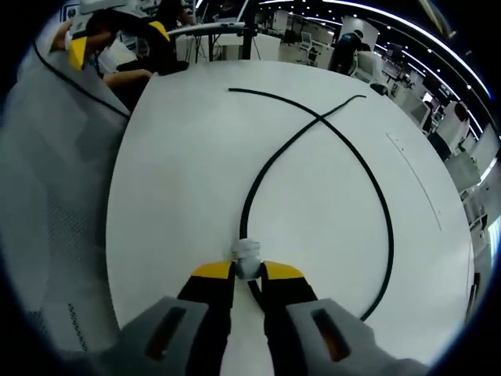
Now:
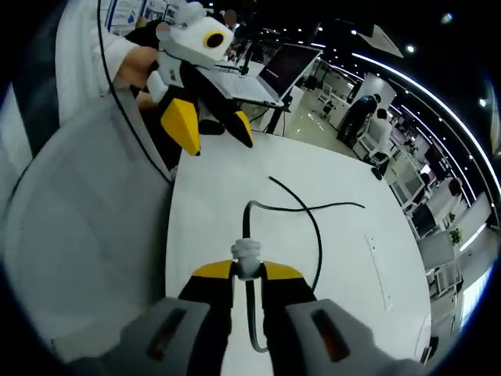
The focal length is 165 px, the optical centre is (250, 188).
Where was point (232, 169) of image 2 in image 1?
[199, 87]
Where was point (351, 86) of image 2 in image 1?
[332, 33]
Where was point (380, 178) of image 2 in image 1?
[382, 94]
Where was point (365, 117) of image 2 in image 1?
[352, 55]
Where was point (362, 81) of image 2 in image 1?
[341, 26]
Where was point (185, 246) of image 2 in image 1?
[136, 166]
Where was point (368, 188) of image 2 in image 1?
[372, 98]
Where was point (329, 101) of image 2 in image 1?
[312, 48]
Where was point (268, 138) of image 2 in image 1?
[242, 63]
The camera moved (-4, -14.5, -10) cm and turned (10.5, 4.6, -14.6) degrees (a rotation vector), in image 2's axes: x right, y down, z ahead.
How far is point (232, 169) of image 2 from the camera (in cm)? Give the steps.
In image 1: (199, 87)
Lens distortion: too large to triangulate
Depth ≈ 44.4 cm
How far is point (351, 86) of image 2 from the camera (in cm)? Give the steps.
In image 1: (332, 33)
Lens distortion: too large to triangulate
Depth ≈ 404.7 cm
